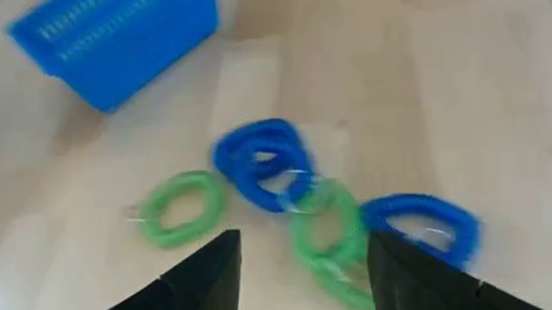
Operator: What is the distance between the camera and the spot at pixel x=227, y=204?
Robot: I'd say 24.5cm.
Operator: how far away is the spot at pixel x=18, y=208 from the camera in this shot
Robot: Its depth is about 28.6cm.
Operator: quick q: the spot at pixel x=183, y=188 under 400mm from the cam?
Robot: Yes.
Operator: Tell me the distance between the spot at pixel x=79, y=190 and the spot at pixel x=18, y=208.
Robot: About 5.1cm apart.
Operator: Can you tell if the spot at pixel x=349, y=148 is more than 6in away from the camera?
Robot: Yes.
